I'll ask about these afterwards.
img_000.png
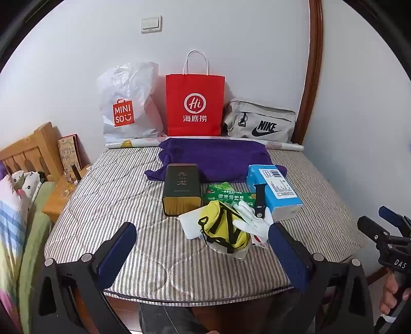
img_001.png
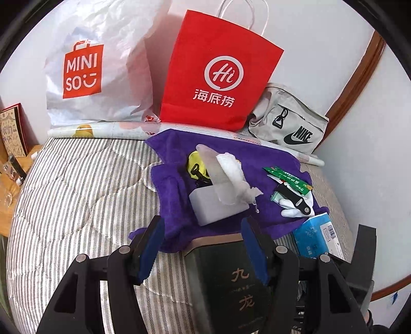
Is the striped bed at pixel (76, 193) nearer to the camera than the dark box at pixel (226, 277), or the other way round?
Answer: dark box
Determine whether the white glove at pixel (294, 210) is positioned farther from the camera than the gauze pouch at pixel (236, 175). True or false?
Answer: True
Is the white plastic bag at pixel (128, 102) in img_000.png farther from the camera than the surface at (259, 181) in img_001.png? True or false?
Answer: True
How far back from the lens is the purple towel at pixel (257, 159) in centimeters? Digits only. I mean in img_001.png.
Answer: 36.8
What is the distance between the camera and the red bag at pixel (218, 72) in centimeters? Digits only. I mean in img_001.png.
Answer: 27.5
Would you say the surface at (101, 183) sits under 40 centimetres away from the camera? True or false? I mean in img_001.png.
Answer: True
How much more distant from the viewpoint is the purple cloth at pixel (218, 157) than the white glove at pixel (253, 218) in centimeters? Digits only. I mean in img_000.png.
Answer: 26.4
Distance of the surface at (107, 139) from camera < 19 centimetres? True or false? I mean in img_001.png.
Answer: False
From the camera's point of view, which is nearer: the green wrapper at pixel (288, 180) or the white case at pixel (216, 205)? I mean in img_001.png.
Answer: white case
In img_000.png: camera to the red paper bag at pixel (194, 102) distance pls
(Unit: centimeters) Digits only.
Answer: 56.7
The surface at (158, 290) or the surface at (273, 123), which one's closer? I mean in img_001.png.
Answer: surface at (158, 290)
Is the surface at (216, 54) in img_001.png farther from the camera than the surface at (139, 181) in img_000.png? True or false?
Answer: False
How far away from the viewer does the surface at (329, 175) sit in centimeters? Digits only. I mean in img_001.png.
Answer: 58.4
